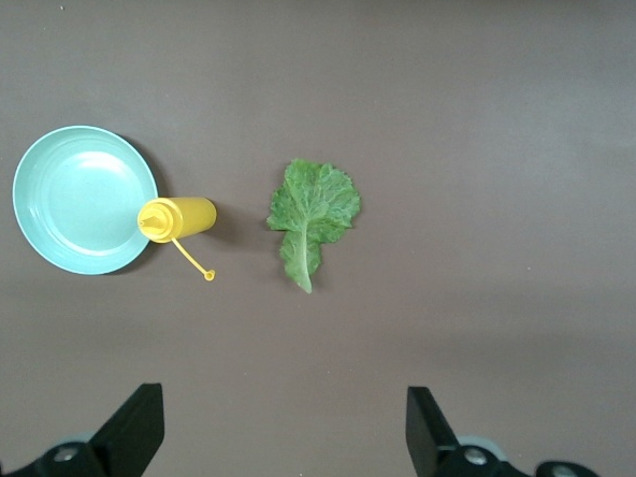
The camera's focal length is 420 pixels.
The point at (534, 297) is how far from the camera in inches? Estimated at 22.7 inches.
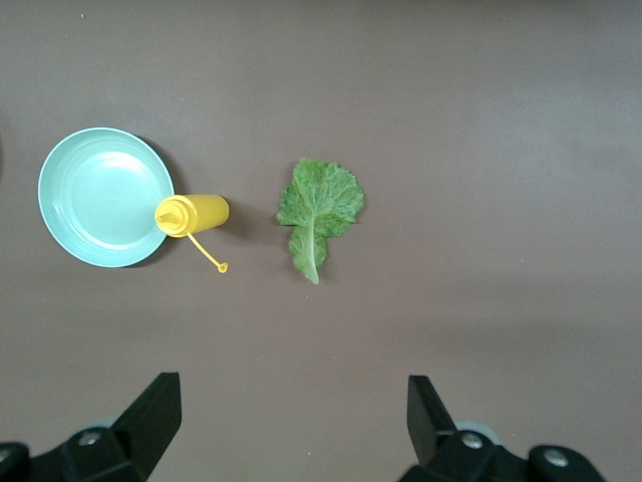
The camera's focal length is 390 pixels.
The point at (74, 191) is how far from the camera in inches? Estimated at 22.3 inches.
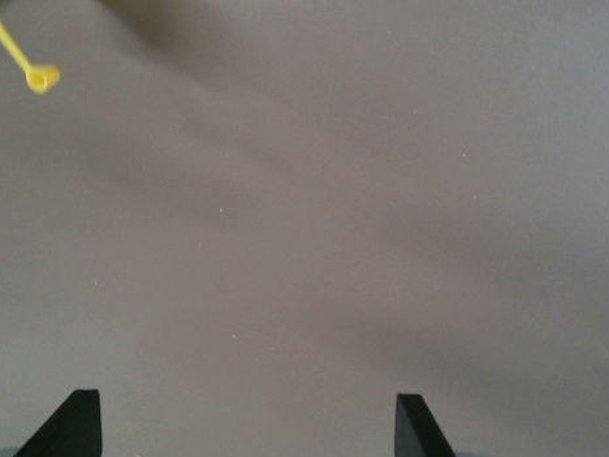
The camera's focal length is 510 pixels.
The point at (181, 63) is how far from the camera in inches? Estimated at 13.1 inches.
